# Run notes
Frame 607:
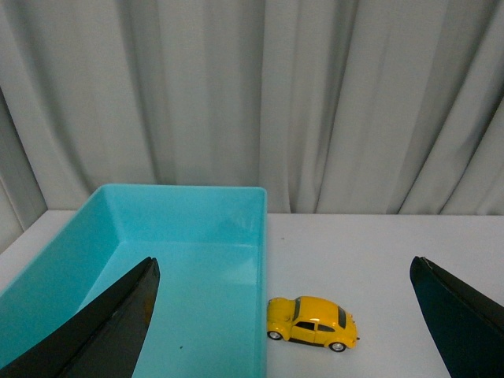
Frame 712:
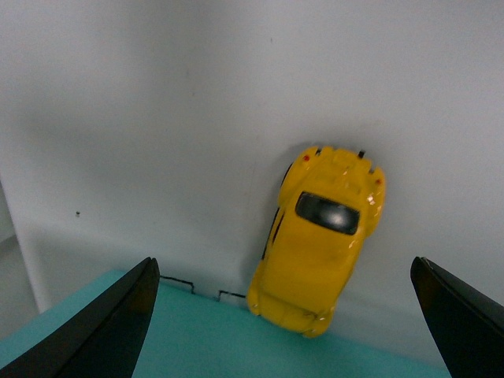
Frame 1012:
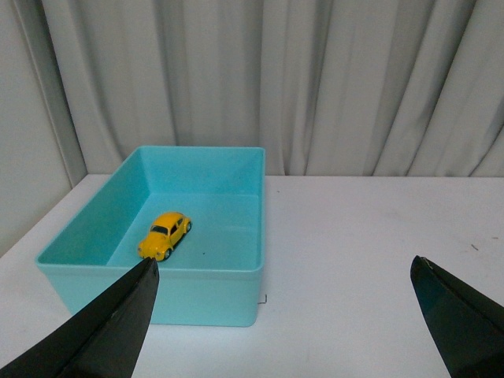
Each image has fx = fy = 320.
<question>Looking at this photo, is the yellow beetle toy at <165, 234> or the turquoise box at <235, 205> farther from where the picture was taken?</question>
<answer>turquoise box</answer>
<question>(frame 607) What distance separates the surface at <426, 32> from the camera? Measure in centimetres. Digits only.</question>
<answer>40.7</answer>
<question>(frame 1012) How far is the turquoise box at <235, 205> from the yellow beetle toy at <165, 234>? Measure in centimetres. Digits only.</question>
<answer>17.8</answer>
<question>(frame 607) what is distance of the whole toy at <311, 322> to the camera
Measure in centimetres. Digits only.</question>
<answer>33.4</answer>
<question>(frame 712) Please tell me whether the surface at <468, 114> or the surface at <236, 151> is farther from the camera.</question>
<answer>surface at <236, 151></answer>
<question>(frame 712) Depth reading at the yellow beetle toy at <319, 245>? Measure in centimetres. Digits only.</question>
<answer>12.3</answer>
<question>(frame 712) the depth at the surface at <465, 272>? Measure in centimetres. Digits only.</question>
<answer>15.3</answer>
